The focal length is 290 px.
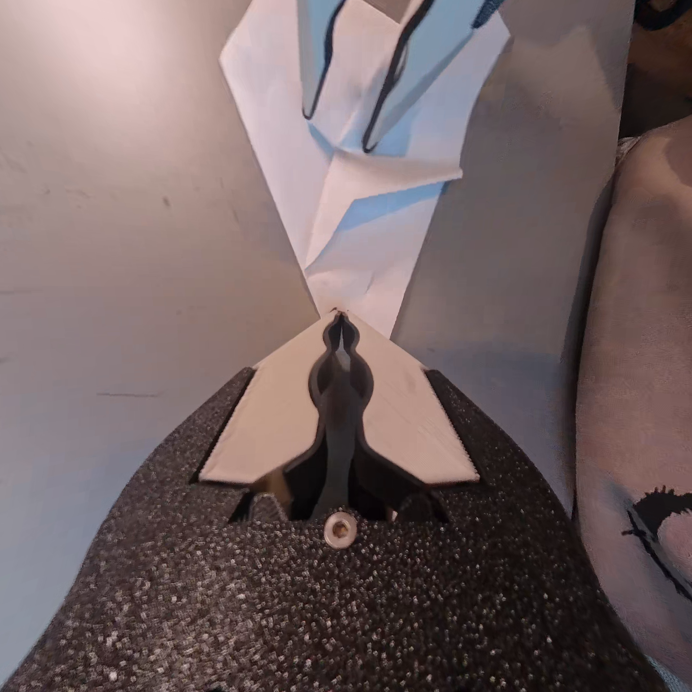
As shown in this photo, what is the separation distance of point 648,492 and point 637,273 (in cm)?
11.8

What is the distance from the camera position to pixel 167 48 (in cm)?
15.1

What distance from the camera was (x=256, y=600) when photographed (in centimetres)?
4.4

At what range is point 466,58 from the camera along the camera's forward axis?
0.194 m

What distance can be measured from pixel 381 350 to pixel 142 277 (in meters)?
0.118

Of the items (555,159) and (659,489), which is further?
(555,159)

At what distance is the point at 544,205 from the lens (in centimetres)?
19.4

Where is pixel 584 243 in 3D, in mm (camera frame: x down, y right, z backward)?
(-70, 162, -198)

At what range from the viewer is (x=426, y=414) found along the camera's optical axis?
81mm

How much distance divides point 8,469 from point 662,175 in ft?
1.241

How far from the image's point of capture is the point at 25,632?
0.368 ft

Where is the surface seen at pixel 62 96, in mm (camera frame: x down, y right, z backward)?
(-118, -134, -137)

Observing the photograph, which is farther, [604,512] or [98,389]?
[604,512]

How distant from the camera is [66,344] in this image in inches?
4.98

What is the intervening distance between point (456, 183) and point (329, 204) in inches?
3.31

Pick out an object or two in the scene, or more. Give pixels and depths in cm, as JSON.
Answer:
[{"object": "pale scuffed table", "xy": [112, 224], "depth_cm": 13.6}]

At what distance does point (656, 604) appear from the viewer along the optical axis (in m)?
0.140

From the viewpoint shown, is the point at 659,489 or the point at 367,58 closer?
the point at 659,489
